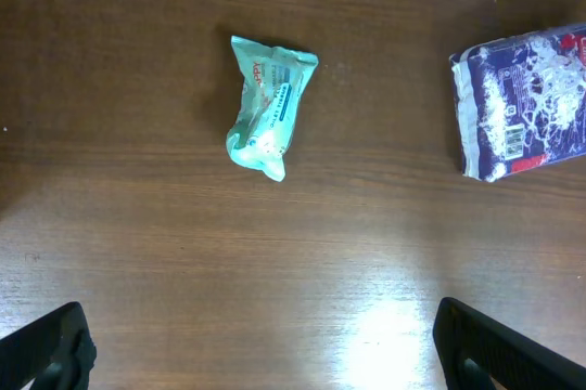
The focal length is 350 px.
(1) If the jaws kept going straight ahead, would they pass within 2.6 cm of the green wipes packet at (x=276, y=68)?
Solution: No
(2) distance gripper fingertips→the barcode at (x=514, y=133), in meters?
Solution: 0.353
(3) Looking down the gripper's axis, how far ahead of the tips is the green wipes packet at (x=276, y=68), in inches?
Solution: 10.2
